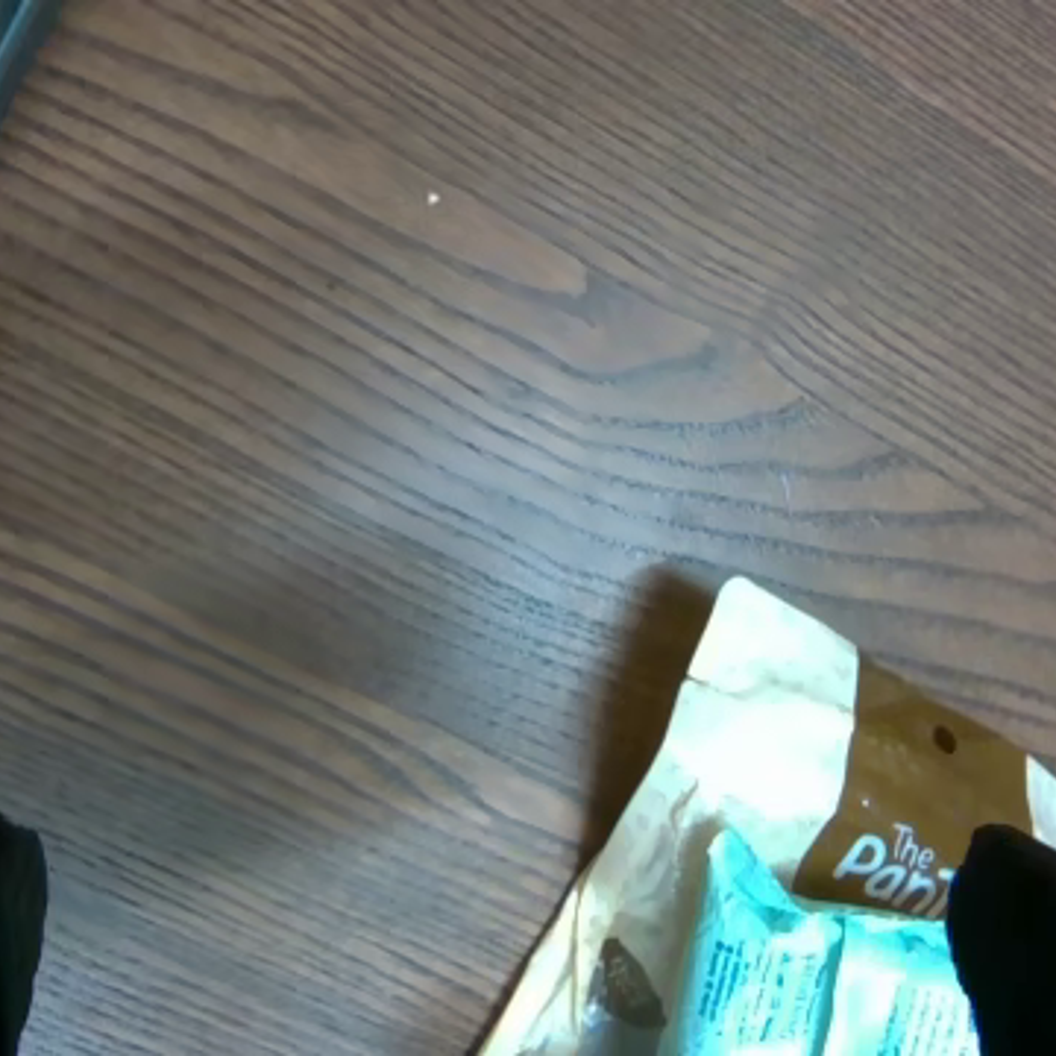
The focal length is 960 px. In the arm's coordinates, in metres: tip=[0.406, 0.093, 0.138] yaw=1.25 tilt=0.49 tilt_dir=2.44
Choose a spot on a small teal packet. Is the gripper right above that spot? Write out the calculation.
Small teal packet: pixel (819, 981)
Spot straight below the gripper: (366, 659)
Gap right in the picture: about 0.099 m
Gap up in the picture: about -0.069 m
Picture right, in the arm's axes = (cos(yaw), sin(yaw)) = (cos(1.25), sin(1.25)) = (0.315, 0.949)
Picture up, in the arm's axes = (-sin(yaw), cos(yaw)) = (-0.949, 0.315)
Move = gap right * picture right + gap up * picture up = 0.099 * (0.315, 0.949) + (-0.069) * (-0.949, 0.315) = (0.097, 0.072) m
Goal = tip + move = (0.406, 0.093) + (0.097, 0.072) = (0.503, 0.165) m
Length of the move = sqrt(0.097^2 + 0.072^2) = 0.121 m
Lined up (within 0.02 m)? 0.121 >= 0.02, so no
